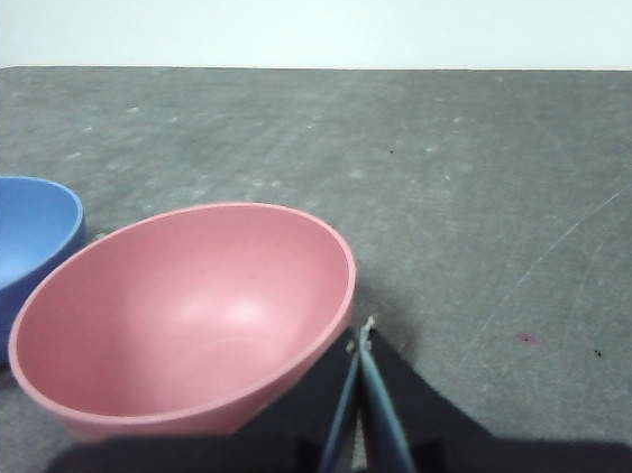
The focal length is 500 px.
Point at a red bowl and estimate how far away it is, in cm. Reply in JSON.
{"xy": [188, 312], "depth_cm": 29.5}
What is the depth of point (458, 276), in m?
0.34
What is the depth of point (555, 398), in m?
0.26
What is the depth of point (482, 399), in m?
0.26
